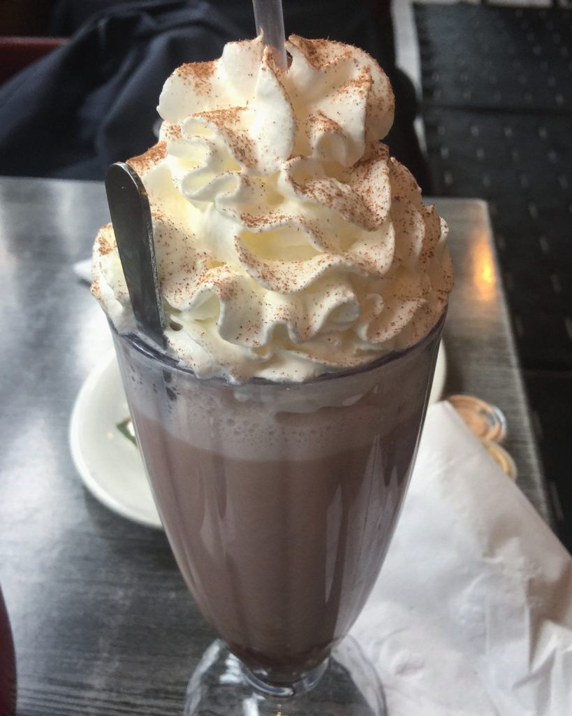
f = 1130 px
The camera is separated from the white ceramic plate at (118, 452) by 47.6 centimeters.
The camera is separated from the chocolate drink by 31.0 centimeters.
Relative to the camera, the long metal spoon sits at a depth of 28.0 centimeters.
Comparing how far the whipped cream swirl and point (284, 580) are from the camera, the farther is point (284, 580).
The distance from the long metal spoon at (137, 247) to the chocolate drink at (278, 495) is 8.0 centimeters.
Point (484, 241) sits 63.8 centimeters from the camera.
